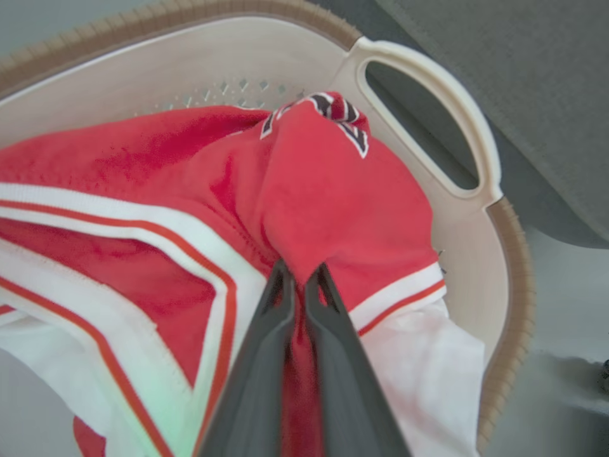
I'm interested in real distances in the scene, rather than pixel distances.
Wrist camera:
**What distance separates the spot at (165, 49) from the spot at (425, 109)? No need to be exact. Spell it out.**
Eight inches

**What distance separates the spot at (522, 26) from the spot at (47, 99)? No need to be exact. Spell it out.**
Ten inches

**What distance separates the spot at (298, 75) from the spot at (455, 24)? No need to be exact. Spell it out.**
Five inches

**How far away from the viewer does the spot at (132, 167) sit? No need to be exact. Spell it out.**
Six inches

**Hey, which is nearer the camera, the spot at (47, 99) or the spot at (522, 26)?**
The spot at (47, 99)

